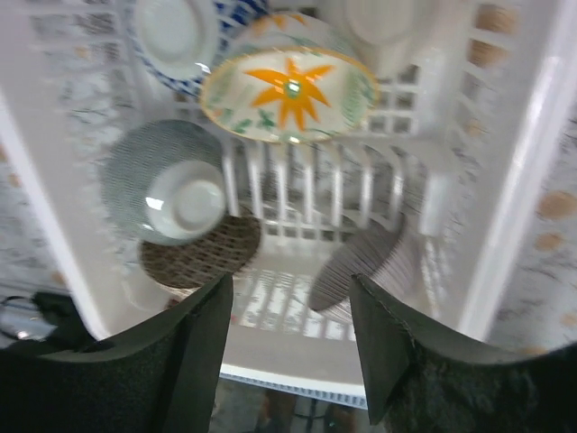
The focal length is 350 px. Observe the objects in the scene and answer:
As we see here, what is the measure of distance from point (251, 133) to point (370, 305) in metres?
0.204

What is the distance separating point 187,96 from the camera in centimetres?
31.9

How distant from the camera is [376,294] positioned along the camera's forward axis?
4.37 inches

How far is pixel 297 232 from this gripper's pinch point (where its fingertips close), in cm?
24.7

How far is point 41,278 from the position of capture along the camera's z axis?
560 mm

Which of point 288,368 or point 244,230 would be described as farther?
point 244,230

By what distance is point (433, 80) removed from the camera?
28.5 centimetres

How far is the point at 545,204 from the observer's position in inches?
12.48

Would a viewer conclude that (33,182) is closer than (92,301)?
Yes

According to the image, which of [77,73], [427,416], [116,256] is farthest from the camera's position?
[116,256]

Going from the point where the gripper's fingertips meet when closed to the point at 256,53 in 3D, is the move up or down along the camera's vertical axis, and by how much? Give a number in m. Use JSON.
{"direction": "up", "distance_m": 0.117}

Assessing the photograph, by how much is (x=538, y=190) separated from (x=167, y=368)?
184 millimetres

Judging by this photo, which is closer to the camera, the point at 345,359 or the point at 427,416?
the point at 427,416

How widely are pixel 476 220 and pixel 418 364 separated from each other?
0.536 ft

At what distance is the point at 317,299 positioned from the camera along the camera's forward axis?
0.293 meters

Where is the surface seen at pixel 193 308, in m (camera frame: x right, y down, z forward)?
(-0.027, 0.024, 0.097)

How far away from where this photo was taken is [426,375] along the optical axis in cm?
6.6

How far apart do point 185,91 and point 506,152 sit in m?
0.253

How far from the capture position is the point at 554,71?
0.490 feet

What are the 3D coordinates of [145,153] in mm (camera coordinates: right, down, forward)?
(-111, -51, 266)

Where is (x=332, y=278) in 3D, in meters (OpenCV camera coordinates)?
(0.034, 0.048, 0.297)

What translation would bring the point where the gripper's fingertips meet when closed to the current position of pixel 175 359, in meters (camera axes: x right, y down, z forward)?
(-0.026, 0.013, -0.070)

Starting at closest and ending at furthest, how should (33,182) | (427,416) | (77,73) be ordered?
(427,416) → (33,182) → (77,73)

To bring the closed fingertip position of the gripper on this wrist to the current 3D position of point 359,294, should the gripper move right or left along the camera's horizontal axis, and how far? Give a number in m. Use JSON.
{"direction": "right", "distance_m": 0.026}

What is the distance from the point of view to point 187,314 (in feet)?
0.302

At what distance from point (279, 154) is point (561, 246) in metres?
0.284

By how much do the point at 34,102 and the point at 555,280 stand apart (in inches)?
19.11
